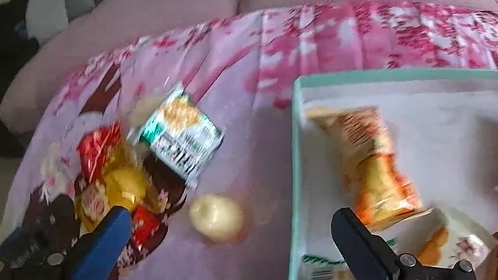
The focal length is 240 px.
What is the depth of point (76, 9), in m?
0.904
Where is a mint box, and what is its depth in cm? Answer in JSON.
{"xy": [298, 158], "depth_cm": 16.0}
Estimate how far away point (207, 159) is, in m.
0.215
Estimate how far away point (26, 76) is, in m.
0.750
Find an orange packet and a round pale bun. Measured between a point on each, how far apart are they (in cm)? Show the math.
Orange packet: at (370, 167), depth ≈ 12.2 cm
Round pale bun: at (217, 218), depth ≈ 15.8 cm
Difference in the image plane ≈ 9.7 cm
Depth difference = 15.8 - 12.2 = 3.6 cm
Straight-line distance = sqrt(difference in the image plane^2 + depth difference^2) = sqrt(9.7^2 + 3.6^2) = 10.3 cm
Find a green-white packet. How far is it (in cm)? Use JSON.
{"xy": [182, 139], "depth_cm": 19.7}
